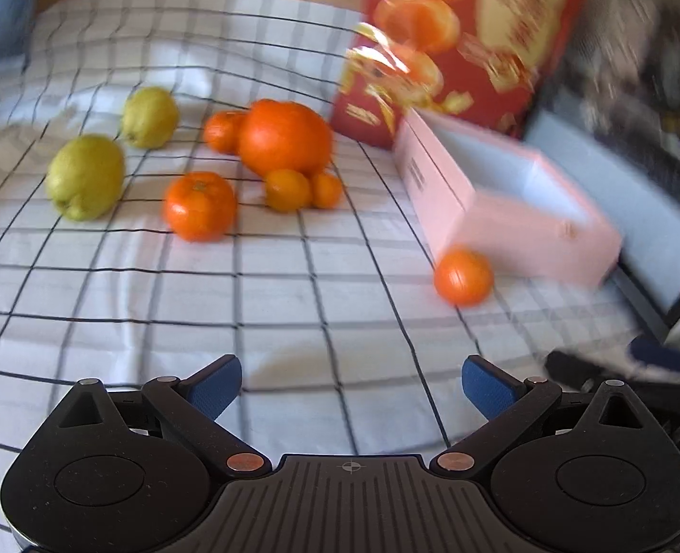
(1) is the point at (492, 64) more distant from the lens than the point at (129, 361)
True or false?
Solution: true
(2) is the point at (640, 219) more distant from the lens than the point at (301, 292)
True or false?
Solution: true
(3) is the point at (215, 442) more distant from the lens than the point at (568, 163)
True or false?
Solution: false
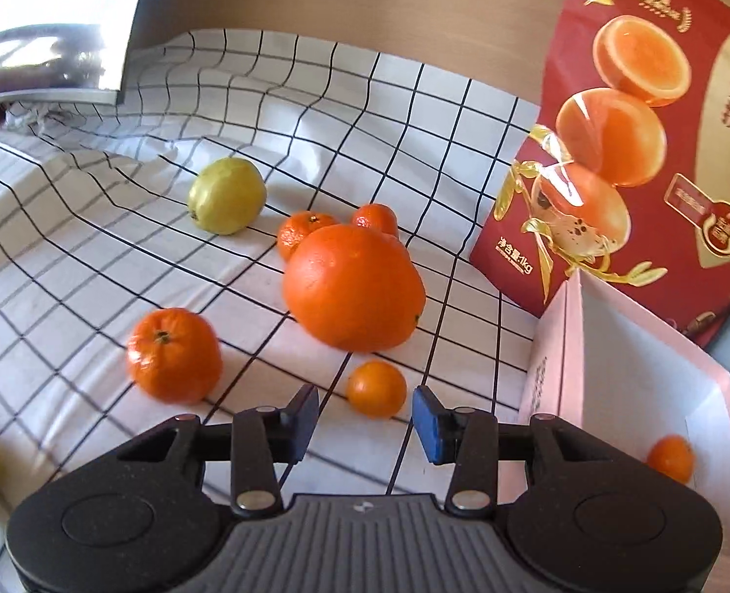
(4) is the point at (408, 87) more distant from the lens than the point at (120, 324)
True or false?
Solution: true
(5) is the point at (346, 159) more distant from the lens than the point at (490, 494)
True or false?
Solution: true
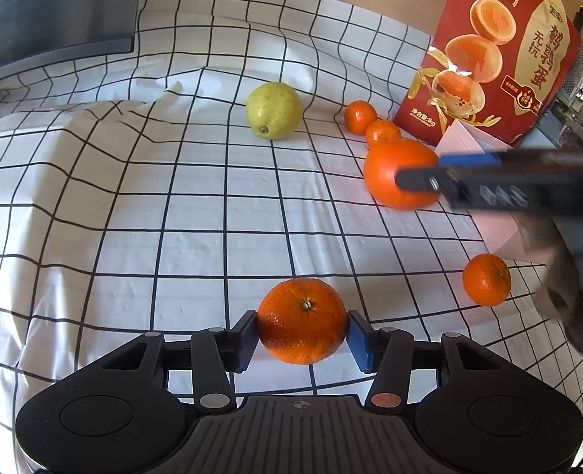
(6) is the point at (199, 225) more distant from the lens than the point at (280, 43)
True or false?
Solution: false
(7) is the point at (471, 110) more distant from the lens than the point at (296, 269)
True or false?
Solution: true
